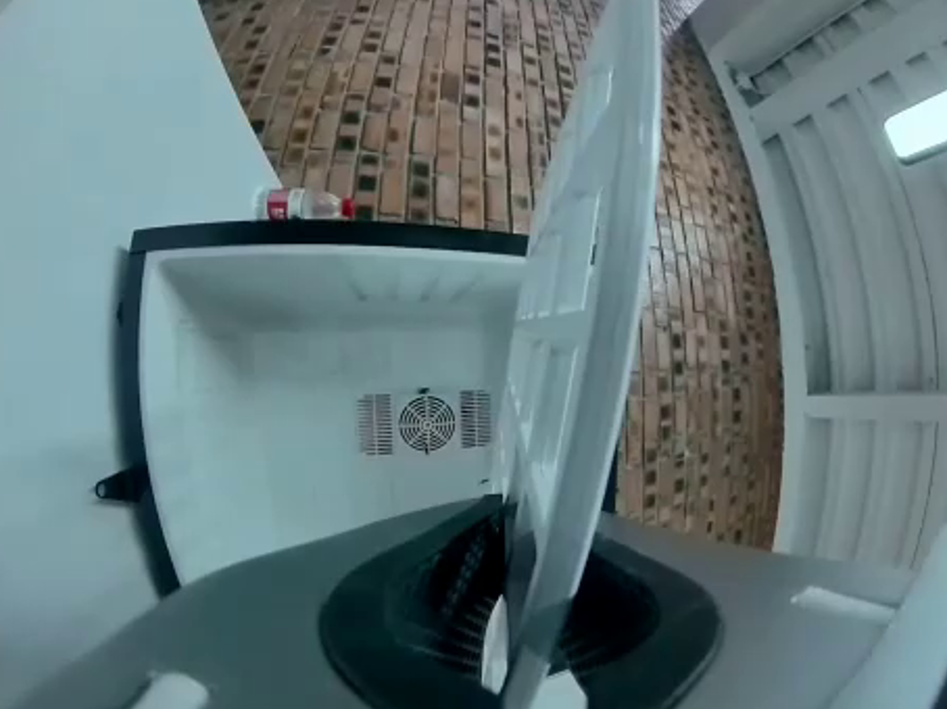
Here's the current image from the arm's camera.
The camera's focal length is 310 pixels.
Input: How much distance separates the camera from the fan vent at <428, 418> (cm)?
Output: 43.3
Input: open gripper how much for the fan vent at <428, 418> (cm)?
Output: 7.7
